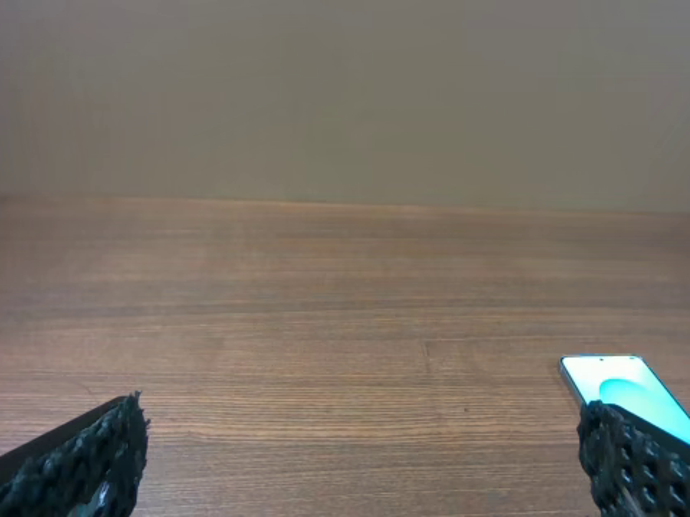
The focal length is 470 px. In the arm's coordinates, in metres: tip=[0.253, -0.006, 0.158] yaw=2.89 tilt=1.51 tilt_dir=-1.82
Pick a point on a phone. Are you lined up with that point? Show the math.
Phone: pixel (613, 379)
Where the gripper would land if lowered straight down: below the picture
Gap right in the picture ≈ 0.191 m
Gap up in the picture ≈ 0.196 m
Picture right, in the arm's axes = (cos(yaw), sin(yaw)) = (cos(2.89), sin(2.89)) = (-0.969, 0.249)
Picture up, in the arm's axes = (-sin(yaw), cos(yaw)) = (-0.249, -0.969)
Move = gap right × picture right + gap up × picture up = 0.191 × (-0.969, 0.249) + 0.196 × (-0.249, -0.969) = (-0.234, -0.142) m
Target = tip + move = (0.253, -0.006) + (-0.234, -0.142) = (0.019, -0.148) m
Length of the move = √((-0.234)² + (-0.142)²) = 0.274 m
Lined up (within 0.02 m)? 0.274 ≥ 0.02, so no
